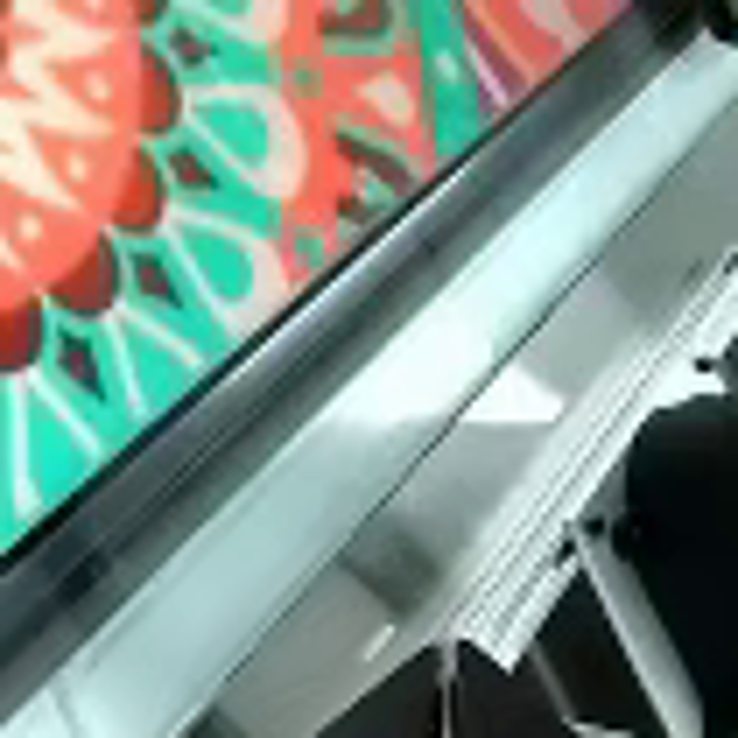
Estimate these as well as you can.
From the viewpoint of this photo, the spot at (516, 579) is 23.9 inches away.
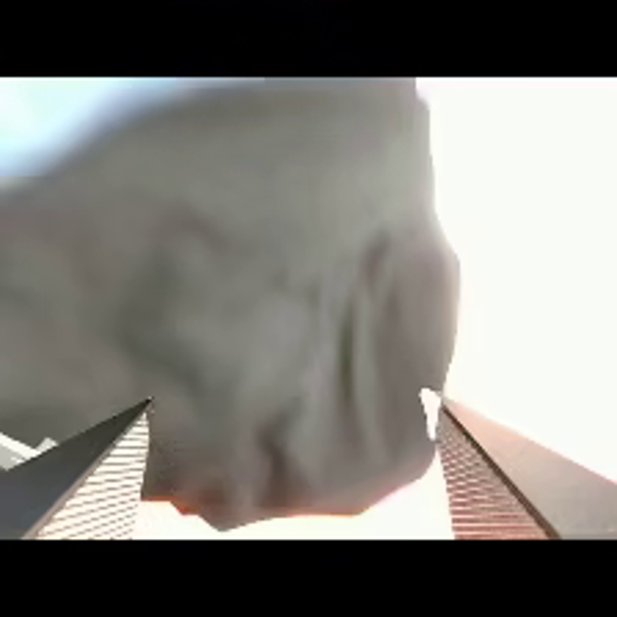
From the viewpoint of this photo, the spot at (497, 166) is 12.9 inches away.
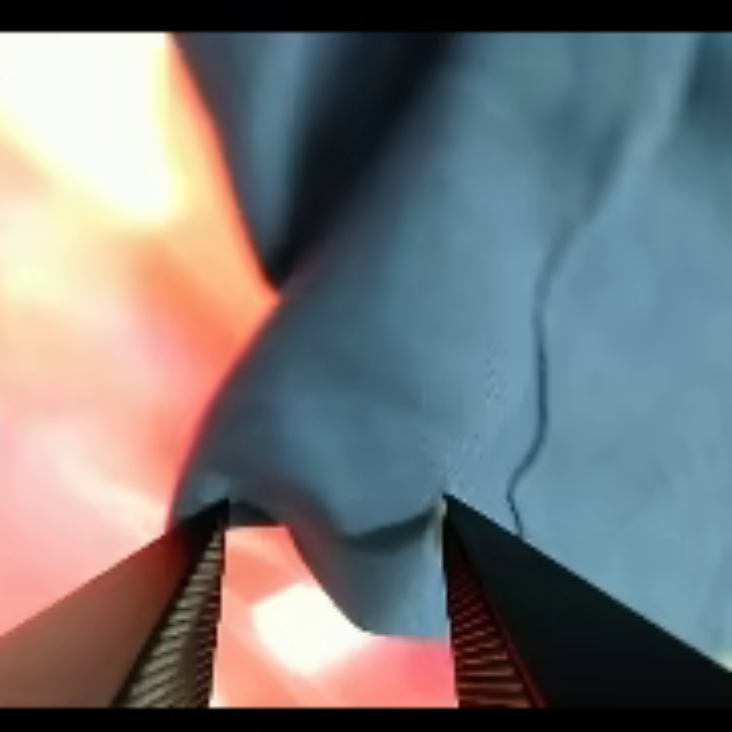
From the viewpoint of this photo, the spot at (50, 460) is 7.2 inches away.
